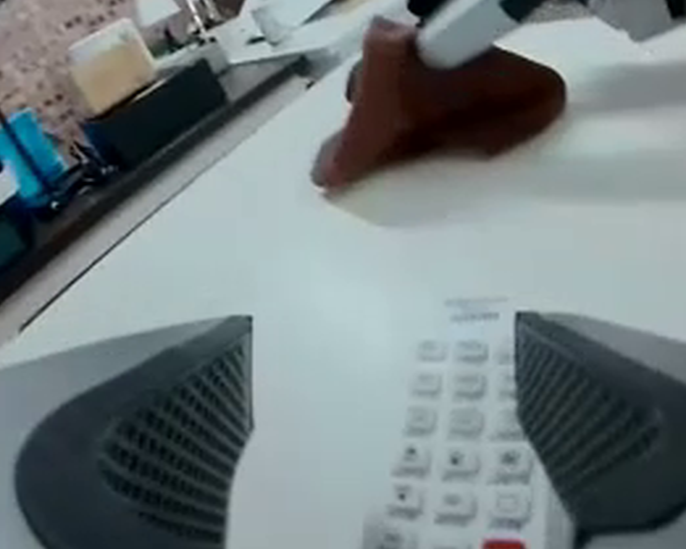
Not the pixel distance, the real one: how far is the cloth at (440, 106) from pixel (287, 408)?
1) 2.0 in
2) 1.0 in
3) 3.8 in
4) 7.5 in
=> 4
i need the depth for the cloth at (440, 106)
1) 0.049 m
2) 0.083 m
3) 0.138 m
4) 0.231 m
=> 4
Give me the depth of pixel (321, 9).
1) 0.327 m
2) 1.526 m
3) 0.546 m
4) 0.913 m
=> 4
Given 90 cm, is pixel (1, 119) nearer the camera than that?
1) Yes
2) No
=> 1
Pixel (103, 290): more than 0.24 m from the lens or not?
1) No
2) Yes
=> 2
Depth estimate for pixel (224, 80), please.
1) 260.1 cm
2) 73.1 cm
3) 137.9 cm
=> 2
